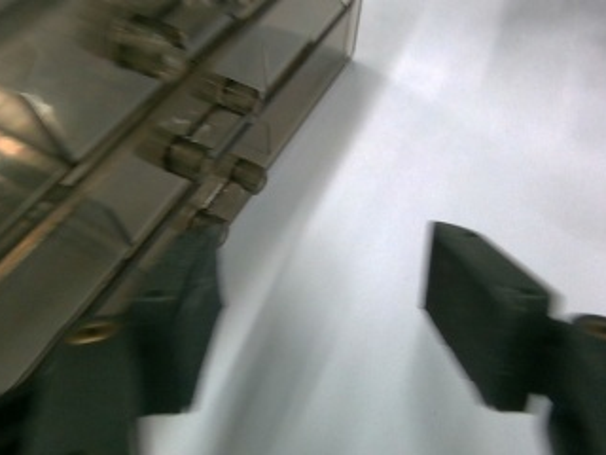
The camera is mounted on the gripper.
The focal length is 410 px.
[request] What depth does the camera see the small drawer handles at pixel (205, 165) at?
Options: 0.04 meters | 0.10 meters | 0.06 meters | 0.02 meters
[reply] 0.10 meters
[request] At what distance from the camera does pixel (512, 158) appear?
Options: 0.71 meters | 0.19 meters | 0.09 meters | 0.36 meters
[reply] 0.19 meters
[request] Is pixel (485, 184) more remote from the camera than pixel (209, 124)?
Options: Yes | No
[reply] Yes
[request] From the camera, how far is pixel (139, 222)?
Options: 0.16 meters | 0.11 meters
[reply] 0.11 meters
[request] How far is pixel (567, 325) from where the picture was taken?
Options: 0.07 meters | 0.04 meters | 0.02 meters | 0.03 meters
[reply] 0.07 meters
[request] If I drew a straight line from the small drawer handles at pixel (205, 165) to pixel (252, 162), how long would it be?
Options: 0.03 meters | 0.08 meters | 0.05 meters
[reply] 0.05 meters
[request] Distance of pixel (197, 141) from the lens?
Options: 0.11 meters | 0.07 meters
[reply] 0.11 meters
